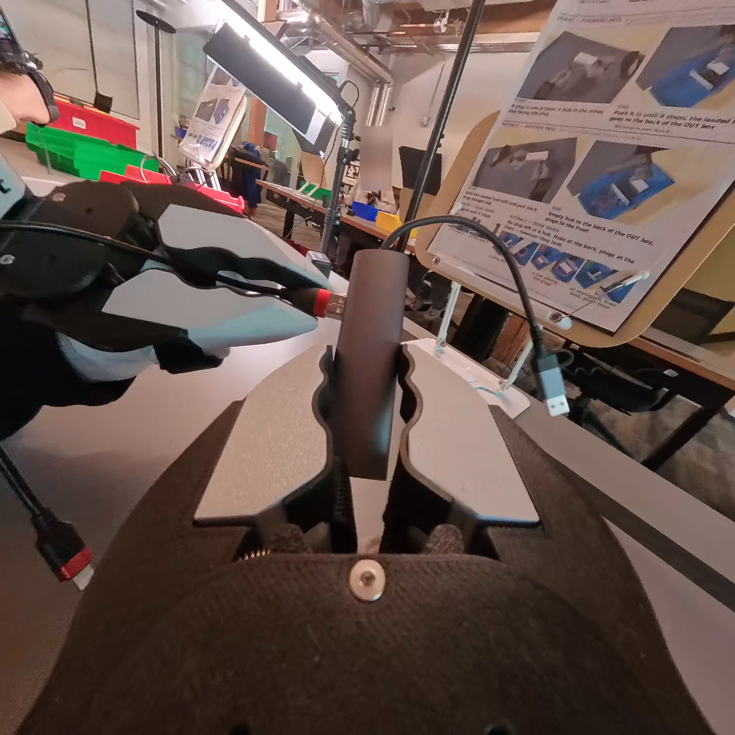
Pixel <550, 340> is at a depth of 353 cm.
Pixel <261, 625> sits 4 cm from the camera.
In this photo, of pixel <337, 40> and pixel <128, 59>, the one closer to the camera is pixel <337, 40>.
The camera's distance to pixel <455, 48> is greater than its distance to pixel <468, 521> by 411 cm.
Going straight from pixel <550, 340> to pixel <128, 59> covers 740 cm.
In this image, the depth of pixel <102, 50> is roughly 455 cm.
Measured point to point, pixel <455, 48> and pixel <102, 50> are 513 cm apart.
